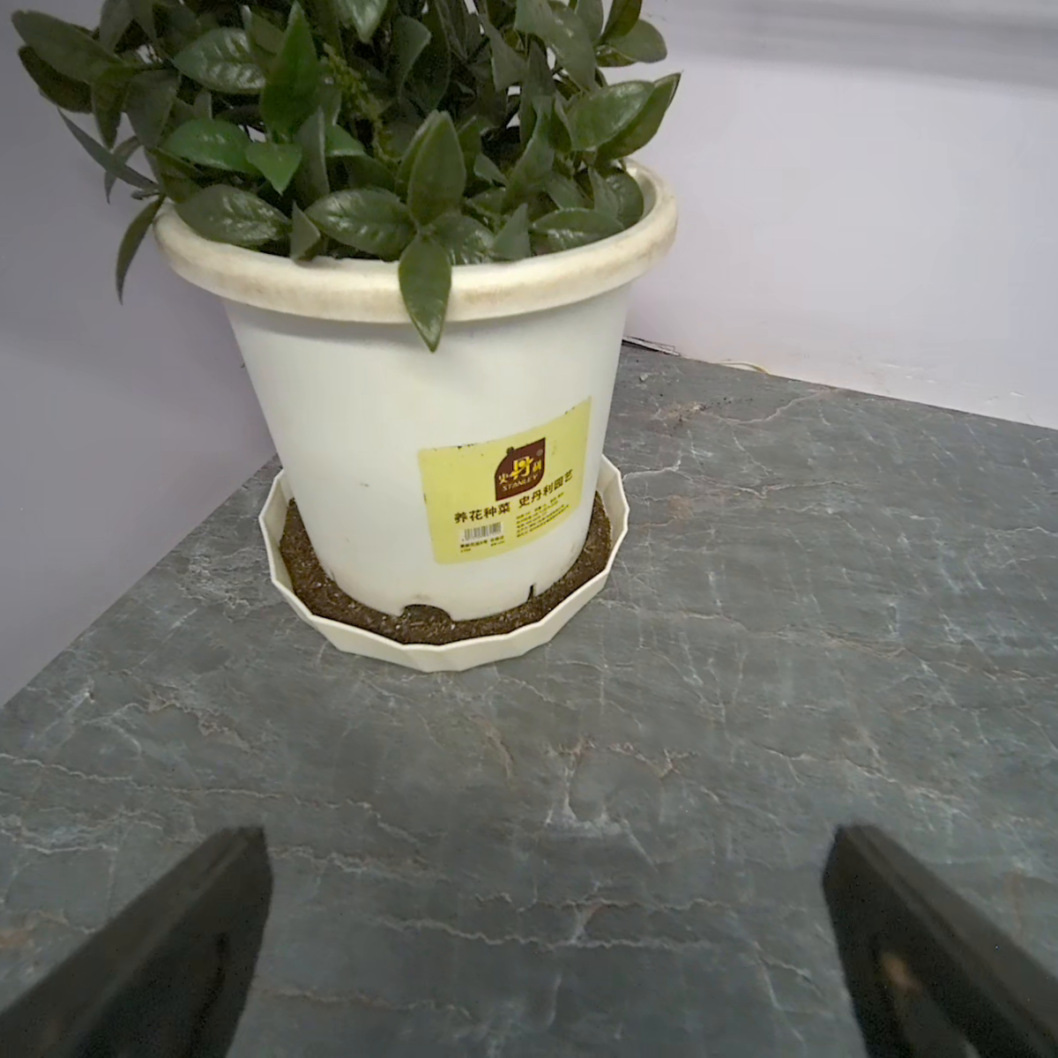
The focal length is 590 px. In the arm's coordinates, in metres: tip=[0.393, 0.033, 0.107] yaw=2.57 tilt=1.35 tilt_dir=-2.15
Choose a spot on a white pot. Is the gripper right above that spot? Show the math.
White pot: pixel (441, 458)
Going straight down, the gripper lands at: (518, 1026)
Offset right in the picture ≈ -0.028 m
Offset up in the picture ≈ 0.112 m
Picture right, in the arm's axes = (cos(yaw), sin(yaw)) = (cos(2.57), sin(2.57)) = (-0.841, 0.541)
Picture up, in the arm's axes = (-sin(yaw), cos(yaw)) = (-0.541, -0.841)
Move = offset right * picture right + offset up * picture up = -0.028 * (-0.841, 0.541) + 0.112 * (-0.541, -0.841) = (-0.037, -0.109) m
Target = tip + move = (0.393, 0.033) + (-0.037, -0.109) = (0.356, -0.076) m
Length of the move = sqrt((-0.037)^2 + (-0.109)^2) = 0.115 m
Lined up (within 0.02 m)? 0.115 >= 0.02, so no
